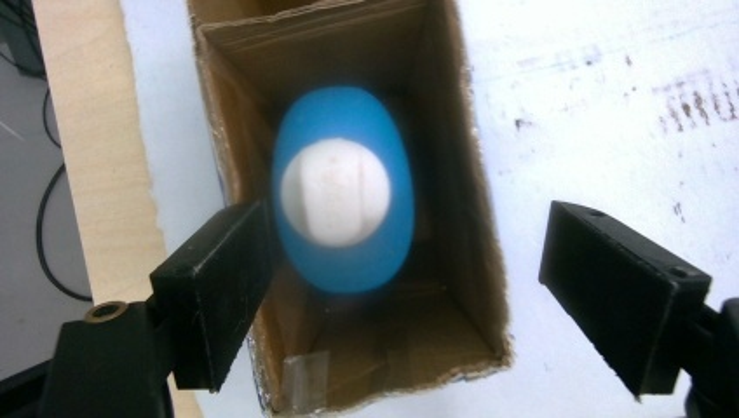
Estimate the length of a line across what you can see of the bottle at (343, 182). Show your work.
Real size ≈ 7.7 cm
Edges: (343, 87), (343, 291)
Size in pixels = 291 - 87 = 204 px
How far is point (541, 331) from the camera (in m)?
0.297
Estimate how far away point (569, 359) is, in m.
0.296
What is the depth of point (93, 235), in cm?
33.0
